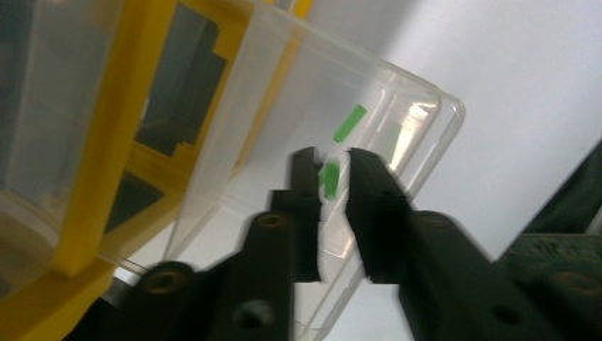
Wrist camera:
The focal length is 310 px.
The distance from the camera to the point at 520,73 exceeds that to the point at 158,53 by 16.9 centimeters.
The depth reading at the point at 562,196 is 38.5 centimeters.
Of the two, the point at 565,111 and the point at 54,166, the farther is the point at 565,111.
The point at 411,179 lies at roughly 30.8 centimeters from the camera.
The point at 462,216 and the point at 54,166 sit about 32.8 centimeters from each other.
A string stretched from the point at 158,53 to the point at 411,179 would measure 26.4 centimeters.
